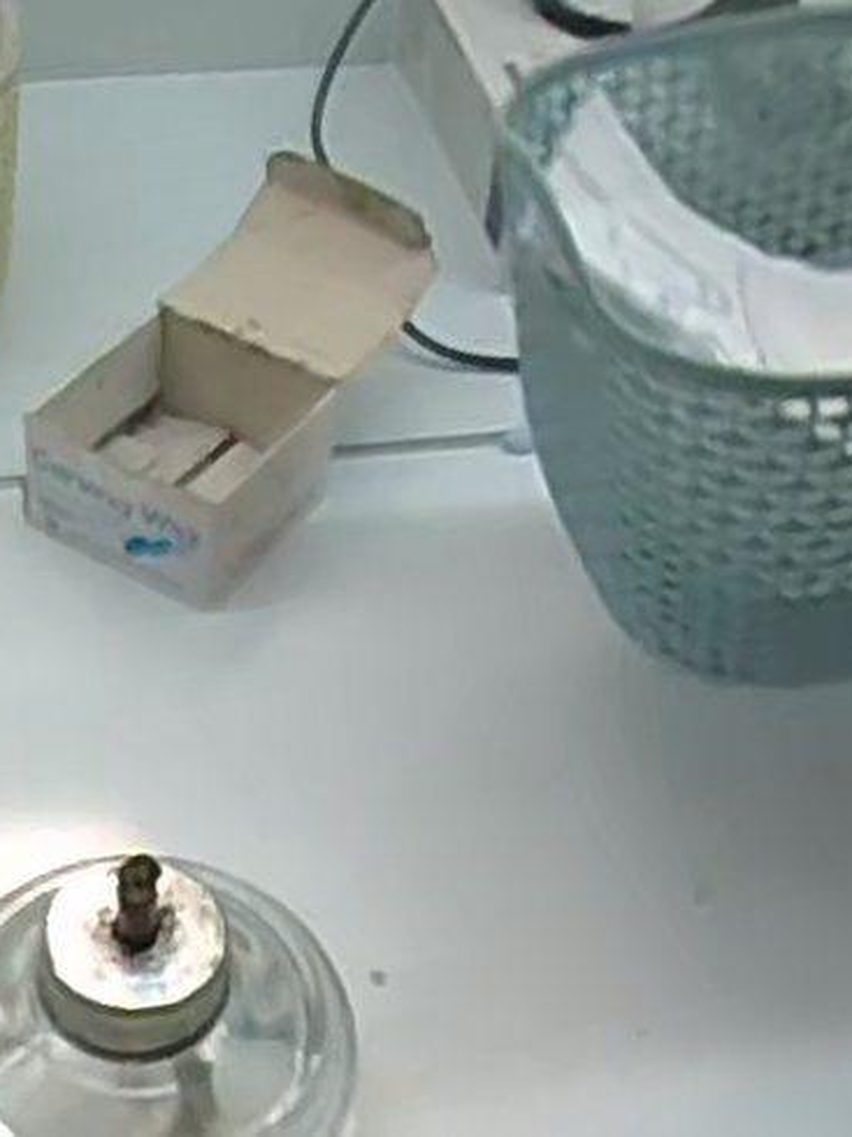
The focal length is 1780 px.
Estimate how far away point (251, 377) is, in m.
0.41
